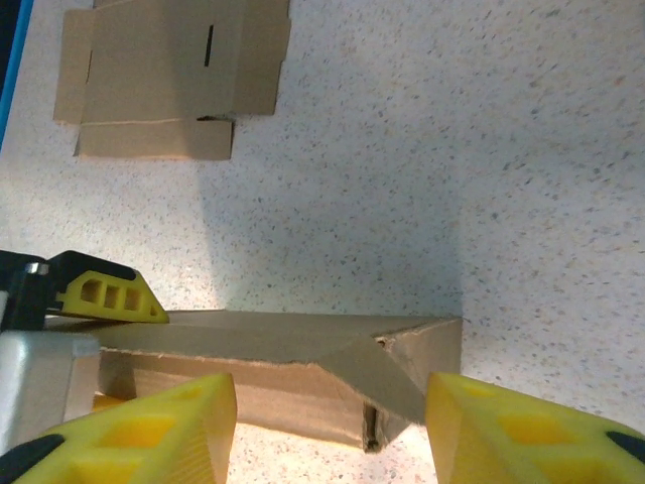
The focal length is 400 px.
less depth (the point at (10, 123) vs the flat blank at (172, 71)) = flat blank at (172, 71)
the point at (128, 332) camera depth (inches) = 6.8
extra camera distance the point at (148, 195) compared to the point at (175, 344) (inches) = 10.8
